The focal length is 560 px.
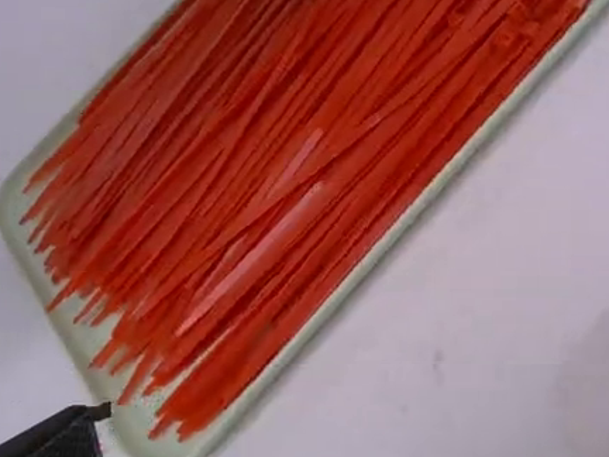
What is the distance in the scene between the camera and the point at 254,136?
32.0cm

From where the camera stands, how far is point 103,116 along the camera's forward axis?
15.60 inches

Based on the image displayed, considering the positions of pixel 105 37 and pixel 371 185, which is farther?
pixel 105 37

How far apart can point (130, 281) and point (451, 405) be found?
189 mm

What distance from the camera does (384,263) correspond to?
0.266 meters

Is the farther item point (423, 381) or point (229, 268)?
point (229, 268)

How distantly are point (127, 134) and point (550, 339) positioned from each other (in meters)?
0.287

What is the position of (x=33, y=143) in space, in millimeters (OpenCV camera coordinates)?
(-200, -63, 432)

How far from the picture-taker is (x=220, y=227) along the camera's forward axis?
304mm

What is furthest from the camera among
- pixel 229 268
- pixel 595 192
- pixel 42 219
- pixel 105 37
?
pixel 105 37

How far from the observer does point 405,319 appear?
25.0 cm

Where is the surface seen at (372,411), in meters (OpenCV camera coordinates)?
(0.030, 0.080, 0.240)

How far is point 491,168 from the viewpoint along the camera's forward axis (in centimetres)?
26.0

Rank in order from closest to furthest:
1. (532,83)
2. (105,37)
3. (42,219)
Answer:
(532,83), (42,219), (105,37)

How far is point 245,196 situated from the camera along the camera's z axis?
30.4cm

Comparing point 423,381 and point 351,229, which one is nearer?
point 423,381

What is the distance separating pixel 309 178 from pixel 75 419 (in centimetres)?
21.0

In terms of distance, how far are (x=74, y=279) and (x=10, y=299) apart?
6.1 cm

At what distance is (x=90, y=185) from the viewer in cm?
37.3

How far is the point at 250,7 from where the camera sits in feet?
1.210

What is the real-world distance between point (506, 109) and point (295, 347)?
0.497 ft

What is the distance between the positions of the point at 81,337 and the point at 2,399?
0.215ft

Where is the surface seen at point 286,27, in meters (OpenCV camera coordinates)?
(-0.010, -0.123, 0.341)
